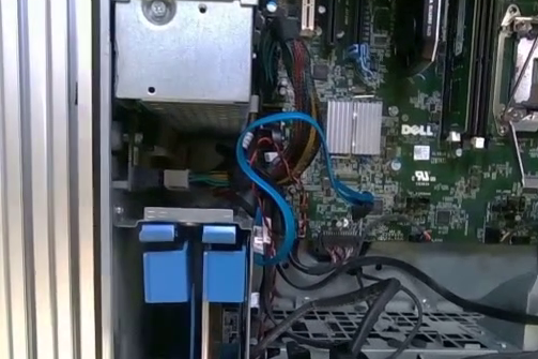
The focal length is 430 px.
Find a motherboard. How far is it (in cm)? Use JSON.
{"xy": [463, 180], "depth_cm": 35.4}
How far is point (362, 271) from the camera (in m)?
0.355
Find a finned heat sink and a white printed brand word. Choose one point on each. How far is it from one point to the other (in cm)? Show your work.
Finned heat sink: pixel (355, 128), depth ≈ 33.7 cm
White printed brand word: pixel (423, 130), depth ≈ 34.6 cm
Offset in the image plane ≈ 5.8 cm
Depth offset = 34.6 − 33.7 = 0.9 cm
Total distance = √(offset in the image plane² + depth offset²) = √(5.8² + 0.9²) = 5.9 cm
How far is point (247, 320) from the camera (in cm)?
22.6
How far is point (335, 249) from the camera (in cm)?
34.9
